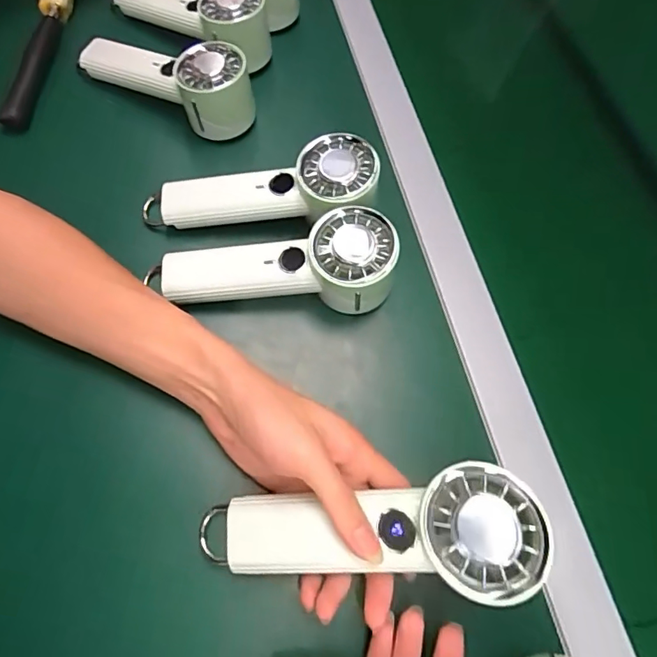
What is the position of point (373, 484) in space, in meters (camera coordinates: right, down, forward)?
(0.025, 0.090, 0.326)

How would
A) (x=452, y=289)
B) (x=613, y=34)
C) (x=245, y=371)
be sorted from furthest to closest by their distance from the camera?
(x=613, y=34) > (x=452, y=289) > (x=245, y=371)

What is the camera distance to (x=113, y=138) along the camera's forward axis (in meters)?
0.46

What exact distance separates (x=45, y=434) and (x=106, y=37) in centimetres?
36.6

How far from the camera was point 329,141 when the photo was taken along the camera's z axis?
0.38 m

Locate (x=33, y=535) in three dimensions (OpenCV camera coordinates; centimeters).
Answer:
(-21.4, 14.6, 36.8)

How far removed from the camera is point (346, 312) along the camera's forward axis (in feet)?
1.31

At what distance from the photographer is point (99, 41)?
0.42m

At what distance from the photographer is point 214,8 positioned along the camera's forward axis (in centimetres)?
40.8

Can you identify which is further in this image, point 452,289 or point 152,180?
point 152,180

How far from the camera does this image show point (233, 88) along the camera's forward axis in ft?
1.24

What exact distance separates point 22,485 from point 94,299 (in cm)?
16.2

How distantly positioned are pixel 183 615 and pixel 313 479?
0.482 feet

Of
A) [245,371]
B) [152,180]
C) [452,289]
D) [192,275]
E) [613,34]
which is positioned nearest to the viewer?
[245,371]

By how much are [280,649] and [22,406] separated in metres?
0.25

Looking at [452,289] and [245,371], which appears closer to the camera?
[245,371]

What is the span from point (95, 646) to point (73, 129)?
0.44m

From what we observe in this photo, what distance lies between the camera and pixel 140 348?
1.065 feet

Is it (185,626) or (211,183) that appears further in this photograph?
(211,183)

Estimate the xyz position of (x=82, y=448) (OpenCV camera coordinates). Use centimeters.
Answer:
(-19.0, 9.0, 38.5)

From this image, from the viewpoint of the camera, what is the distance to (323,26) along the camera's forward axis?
19.93 inches

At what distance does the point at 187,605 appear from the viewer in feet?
1.17

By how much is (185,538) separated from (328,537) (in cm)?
12.0
